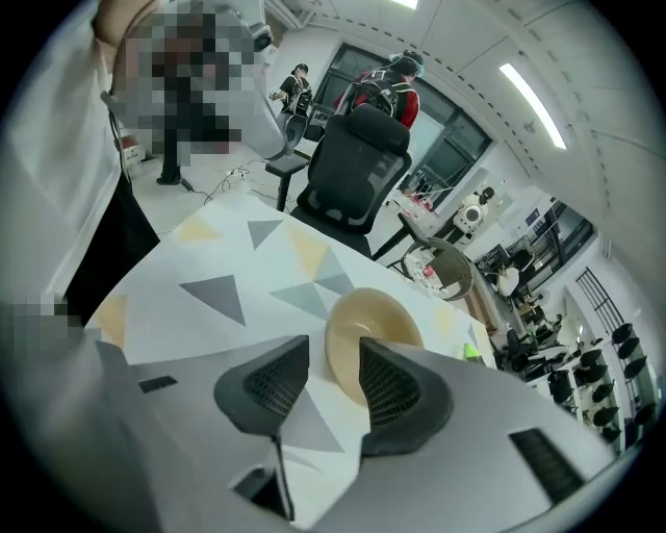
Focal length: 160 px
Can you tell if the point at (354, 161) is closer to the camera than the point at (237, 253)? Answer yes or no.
no
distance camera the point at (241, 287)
6.1 inches
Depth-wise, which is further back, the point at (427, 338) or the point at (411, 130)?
the point at (411, 130)
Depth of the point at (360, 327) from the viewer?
6.1 inches
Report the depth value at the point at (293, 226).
9.9 inches
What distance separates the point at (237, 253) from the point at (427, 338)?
12.2 inches
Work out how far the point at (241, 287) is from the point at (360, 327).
5.2 inches
